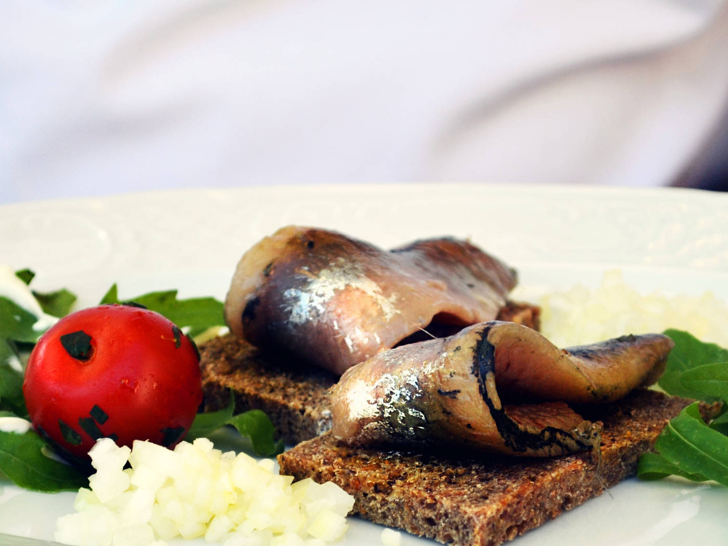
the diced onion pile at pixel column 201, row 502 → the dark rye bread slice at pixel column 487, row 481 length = 47 millimeters
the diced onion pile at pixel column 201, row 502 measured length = 44 millimeters
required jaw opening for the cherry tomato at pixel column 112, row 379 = 31 millimeters
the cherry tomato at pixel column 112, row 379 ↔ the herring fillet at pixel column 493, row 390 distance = 69 millimeters
